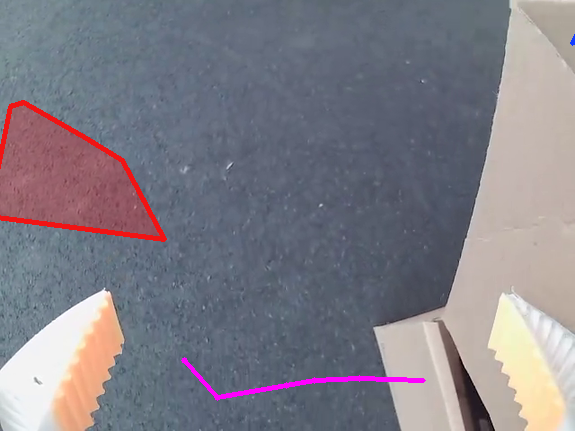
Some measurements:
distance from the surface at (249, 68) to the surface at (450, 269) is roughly 7 inches
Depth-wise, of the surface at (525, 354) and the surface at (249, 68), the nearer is the surface at (525, 354).
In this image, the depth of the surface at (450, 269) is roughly 11 inches.
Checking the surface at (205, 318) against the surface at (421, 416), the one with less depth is the surface at (421, 416).
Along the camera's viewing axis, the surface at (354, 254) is 11 inches out.
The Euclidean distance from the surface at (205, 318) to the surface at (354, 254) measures 3 inches.
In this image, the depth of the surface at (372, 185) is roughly 11 inches.
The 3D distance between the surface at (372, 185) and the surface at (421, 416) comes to 5 inches.
